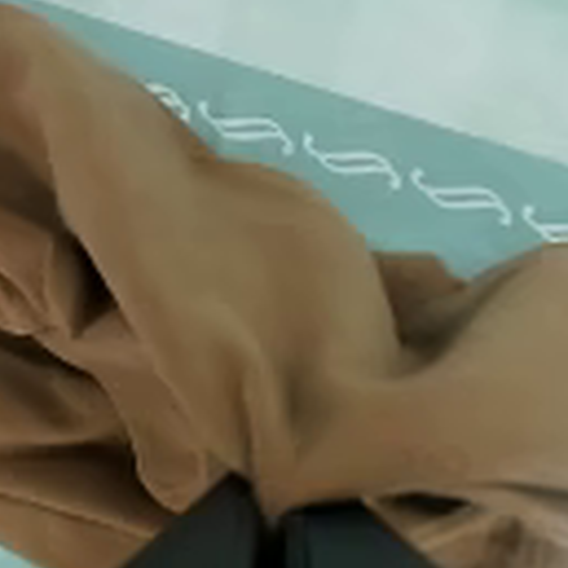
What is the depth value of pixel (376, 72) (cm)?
That's 31.6 cm.
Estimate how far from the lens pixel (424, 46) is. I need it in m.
About 0.310 m.
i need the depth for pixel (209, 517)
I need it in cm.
Roughly 16.0 cm from the viewpoint.
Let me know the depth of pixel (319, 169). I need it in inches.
Approximately 13.1 in.
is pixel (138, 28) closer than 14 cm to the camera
no
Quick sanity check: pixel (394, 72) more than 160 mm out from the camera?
yes
